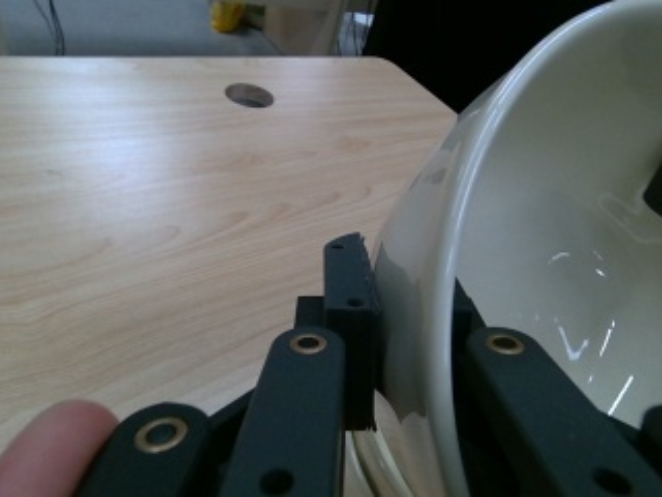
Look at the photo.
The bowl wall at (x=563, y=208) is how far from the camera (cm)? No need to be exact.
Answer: 16
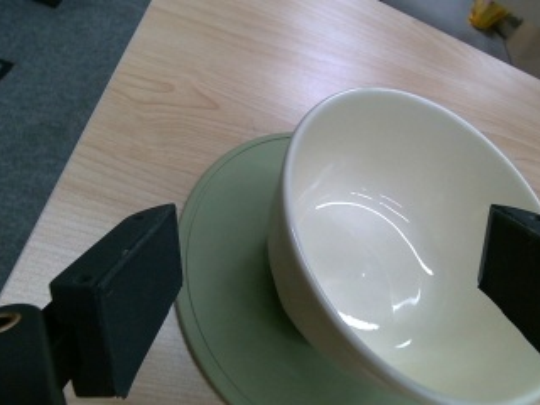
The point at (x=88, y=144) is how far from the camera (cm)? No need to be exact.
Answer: 17
